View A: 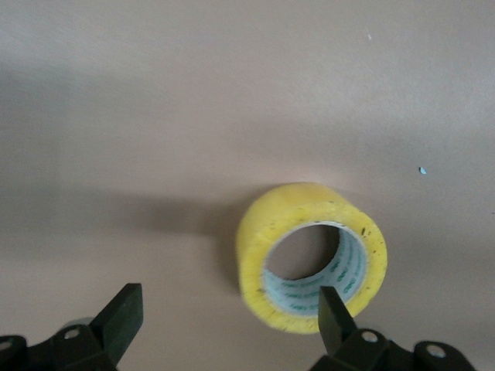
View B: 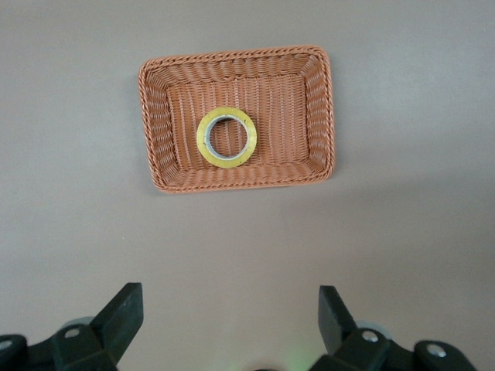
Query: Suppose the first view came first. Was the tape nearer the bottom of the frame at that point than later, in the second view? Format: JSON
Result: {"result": "yes"}
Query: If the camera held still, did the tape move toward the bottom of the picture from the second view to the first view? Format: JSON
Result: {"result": "yes"}
